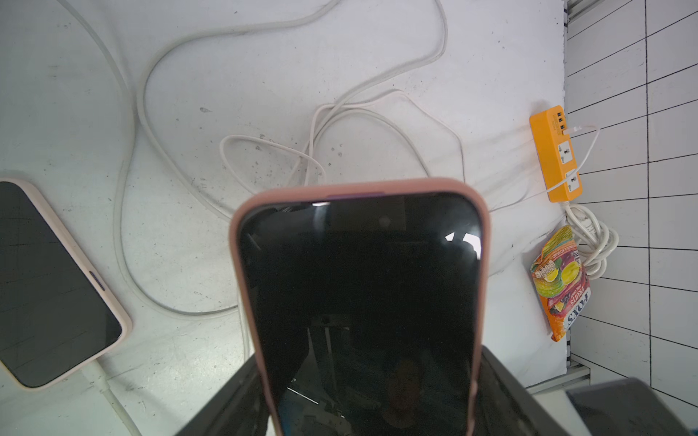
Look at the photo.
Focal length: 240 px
The spot at pixel (279, 40) appears at a camera distance of 278 mm.
In terms of distance to the camera, between the spot at pixel (573, 231) and the spot at pixel (149, 195) the larger belongs to the spot at pixel (573, 231).
Looking through the camera, the spot at pixel (539, 94) is about 451 mm away.
